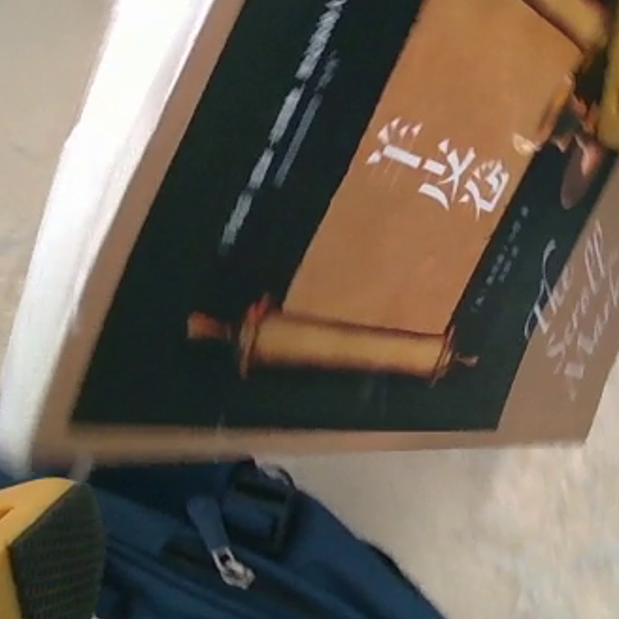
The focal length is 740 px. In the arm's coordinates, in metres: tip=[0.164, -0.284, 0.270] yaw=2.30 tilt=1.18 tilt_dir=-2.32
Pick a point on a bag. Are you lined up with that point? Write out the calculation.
Bag: pixel (240, 587)
Where the gripper would land if it went straight down: below the image
Offset right in the image ~ -0.091 m
Offset up in the image ~ 0.051 m
Image right, in the arm's axes = (cos(yaw), sin(yaw)) = (cos(2.30), sin(2.30)) = (-0.666, 0.746)
Image up, in the arm's axes = (-sin(yaw), cos(yaw)) = (-0.746, -0.666)
Move = offset right * image right + offset up * image up = -0.091 * (-0.666, 0.746) + 0.051 * (-0.746, -0.666) = (0.023, -0.102) m
Target = tip + move = (0.164, -0.284) + (0.023, -0.102) = (0.187, -0.386) m
Distance to move = sqrt(0.023**2 + (-0.102)**2) = 0.105 m
Lined up (within 0.02 m)? 0.105 >= 0.02, so no
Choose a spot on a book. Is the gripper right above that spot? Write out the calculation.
Book: pixel (346, 219)
Where the gripper would land if it went straight down: below the image
Offset right in the image ~ -0.007 m
Offset up in the image ~ 0.066 m
Image right, in the arm's axes = (cos(yaw), sin(yaw)) = (cos(2.30), sin(2.30)) = (-0.666, 0.746)
Image up, in the arm's axes = (-sin(yaw), cos(yaw)) = (-0.746, -0.666)
Move = offset right * image right + offset up * image up = -0.007 * (-0.666, 0.746) + 0.066 * (-0.746, -0.666) = (-0.045, -0.049) m
Target = tip + move = (0.164, -0.284) + (-0.045, -0.049) = (0.119, -0.333) m
Distance to move = sqrt((-0.045)**2 + (-0.049)**2) = 0.067 m
Lined up (within 0.02 m)? 0.067 >= 0.02, so no
